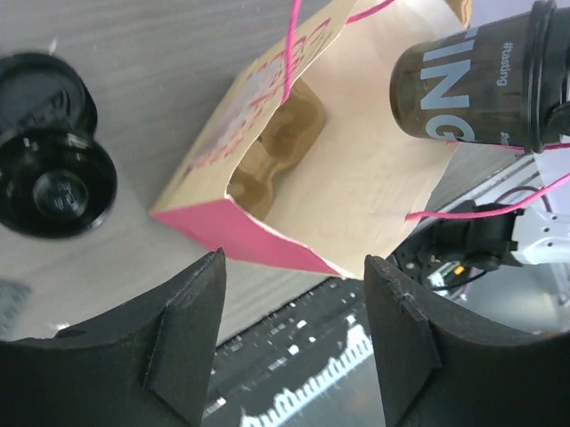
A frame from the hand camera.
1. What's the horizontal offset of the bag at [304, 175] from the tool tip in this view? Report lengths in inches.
right by 0.3 in
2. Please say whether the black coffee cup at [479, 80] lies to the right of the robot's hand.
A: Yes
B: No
A
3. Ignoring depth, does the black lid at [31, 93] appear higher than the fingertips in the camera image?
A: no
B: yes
B
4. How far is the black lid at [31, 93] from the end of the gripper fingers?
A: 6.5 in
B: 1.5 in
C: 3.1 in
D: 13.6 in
D
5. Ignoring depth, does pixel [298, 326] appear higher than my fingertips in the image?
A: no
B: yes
A
